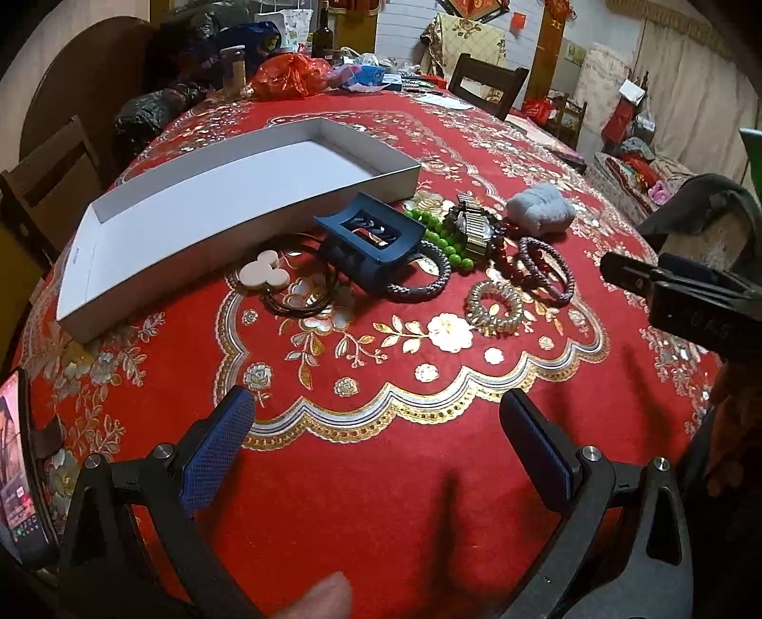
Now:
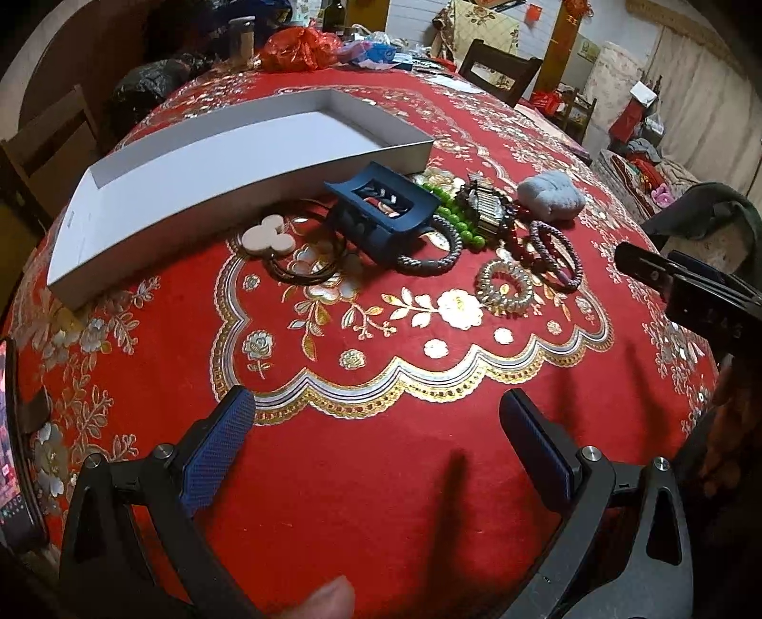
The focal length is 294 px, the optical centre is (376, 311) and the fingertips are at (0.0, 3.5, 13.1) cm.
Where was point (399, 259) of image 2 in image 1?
[389, 287]
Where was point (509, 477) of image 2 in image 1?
[503, 491]
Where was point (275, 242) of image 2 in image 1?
[271, 277]
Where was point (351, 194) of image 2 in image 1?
[339, 227]
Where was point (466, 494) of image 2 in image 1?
[461, 510]
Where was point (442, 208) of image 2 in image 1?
[430, 233]
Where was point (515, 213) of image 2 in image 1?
[503, 231]
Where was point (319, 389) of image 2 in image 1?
[315, 416]
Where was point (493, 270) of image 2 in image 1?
[482, 291]
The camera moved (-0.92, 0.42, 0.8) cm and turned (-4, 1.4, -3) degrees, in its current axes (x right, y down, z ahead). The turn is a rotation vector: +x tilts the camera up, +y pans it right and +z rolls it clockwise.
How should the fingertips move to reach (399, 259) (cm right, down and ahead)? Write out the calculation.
In image 1: (389, 287)
Lens distortion: small
Corrected for the turn = (389, 287) rotated by (4, -1.4, 3) degrees = (384, 267)
Disparity in x = 384 - 399 = -15 px
Pixels from centre = 384 - 376 = 8 px
Depth = (focal length × move right - pixels from centre × move ahead) / disparity = (294 × (-0.92) - 8 × 0.8) / (-15) = (-270.48 - 6.4) / (-15) = -276.88 / (-15) = 18.5 cm
Right of the camera = (x - centre x) × depth / focal length = (399 - 376) × 18.5 / 294 = 1.4 cm
Down from the camera = (y - centre y) × depth / focal length = (259 - 311) × 18.5 / 294 = -3.3 cm
Offset = (right, down, depth) - fingertips = (1.4, -3.3, 18.5) - (0.0, 3.5, 13.1) = (1.4, -6.8, 5.4) cm
Is that point where the fingertips would close? no
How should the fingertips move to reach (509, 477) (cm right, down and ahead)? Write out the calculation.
In image 1: (503, 491)
Lens distortion: large, but it has little effect on this depth
Corrected for the turn = (503, 491) rotated by (4, -1.4, 3) degrees = (481, 468)
Disparity in x = 481 - 509 = -28 px
Pixels from centre = 481 - 376 = 105 px
Depth = (focal length × move right - pixels from centre × move ahead) / disparity = (294 × (-0.92) - 105 × 0.8) / (-28) = (-270.48 - 84) / (-28) = -354.48 / (-28) = 12.7 cm
Right of the camera ≈ 7.1 cm
Down from the camera ≈ 8.9 cm
Offset = (right, down, depth) - fingertips = (7.1, 8.9, 12.7) - (0.0, 3.5, 13.1) = (7.1, 5.4, -0.4) cm
Is that point where the fingertips would close? no
